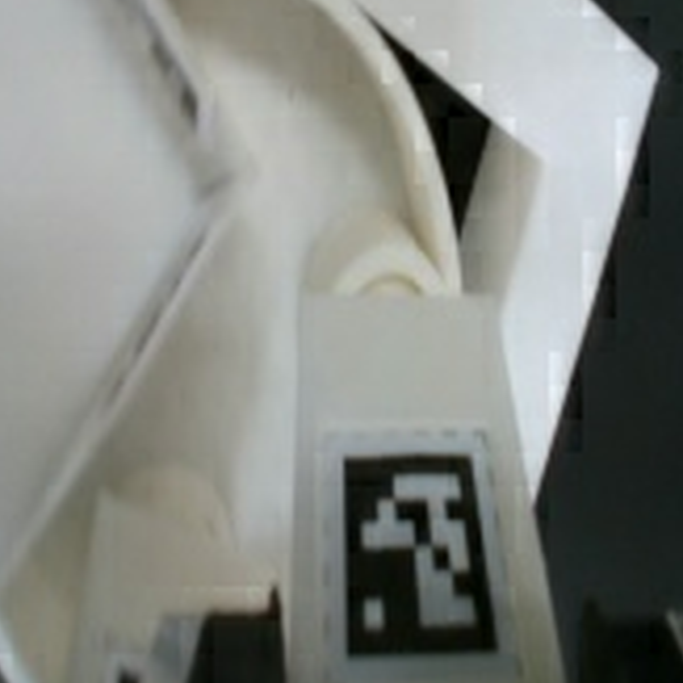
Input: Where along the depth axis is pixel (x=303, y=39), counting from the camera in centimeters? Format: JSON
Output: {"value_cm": 13.8}
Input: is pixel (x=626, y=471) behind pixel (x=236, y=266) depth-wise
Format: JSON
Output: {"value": true}
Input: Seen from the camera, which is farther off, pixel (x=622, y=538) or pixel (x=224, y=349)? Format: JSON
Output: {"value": "pixel (x=622, y=538)"}
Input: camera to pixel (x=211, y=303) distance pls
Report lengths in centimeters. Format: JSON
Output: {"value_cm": 15.4}
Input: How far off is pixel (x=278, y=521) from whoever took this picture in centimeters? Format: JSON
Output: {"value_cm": 16.6}
